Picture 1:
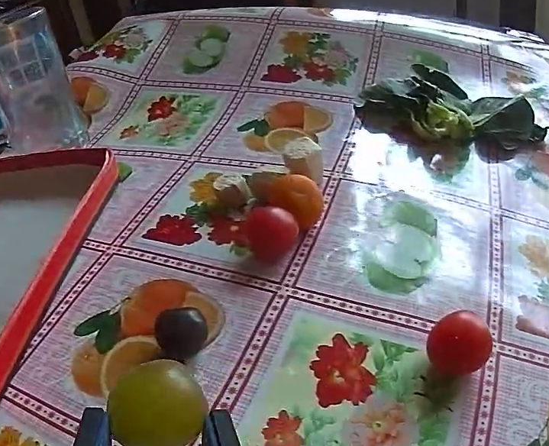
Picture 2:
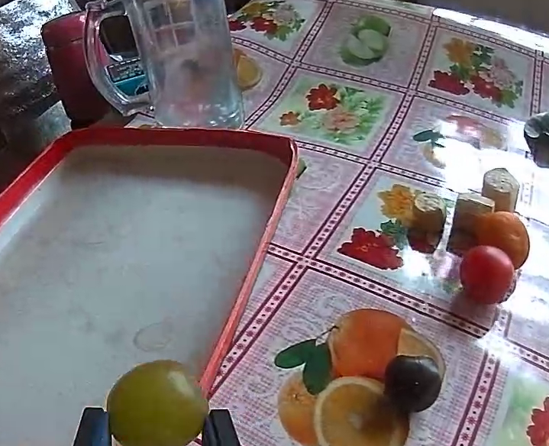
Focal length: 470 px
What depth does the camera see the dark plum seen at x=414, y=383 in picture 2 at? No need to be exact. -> about 20 cm
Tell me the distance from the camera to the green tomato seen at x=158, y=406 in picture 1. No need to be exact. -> about 11 cm
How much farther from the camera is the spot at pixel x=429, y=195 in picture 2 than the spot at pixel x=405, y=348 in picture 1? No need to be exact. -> 7 cm
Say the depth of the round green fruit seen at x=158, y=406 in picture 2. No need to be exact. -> about 11 cm
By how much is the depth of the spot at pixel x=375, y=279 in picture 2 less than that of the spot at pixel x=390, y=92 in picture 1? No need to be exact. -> 16 cm
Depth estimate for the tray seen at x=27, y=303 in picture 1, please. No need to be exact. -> about 23 cm
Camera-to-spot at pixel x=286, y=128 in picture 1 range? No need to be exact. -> about 42 cm
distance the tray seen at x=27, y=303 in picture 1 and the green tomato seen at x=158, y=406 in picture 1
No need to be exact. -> about 16 cm
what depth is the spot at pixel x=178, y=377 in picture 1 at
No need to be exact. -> about 12 cm
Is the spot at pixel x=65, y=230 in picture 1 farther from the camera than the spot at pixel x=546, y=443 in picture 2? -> yes
